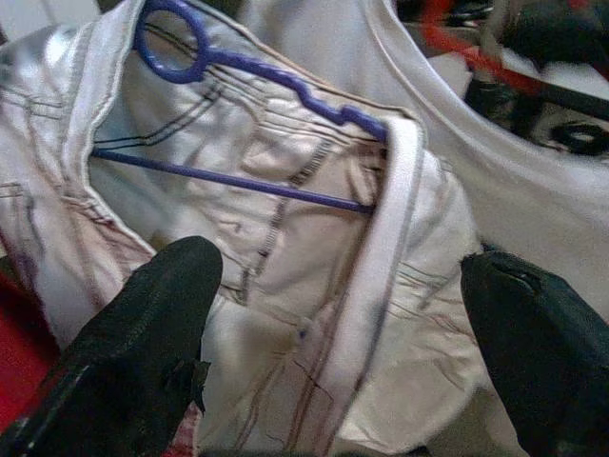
Prompt: Estimate depth: the surface at x=193, y=157. No need to be exact.
Response: 10 inches

Prompt: Camera distance of the surface at x=500, y=356? No need to be exact.
Response: 3 inches

Prompt: Given the surface at x=12, y=267 and the surface at x=99, y=330, return the one closer to the camera.
Response: the surface at x=99, y=330

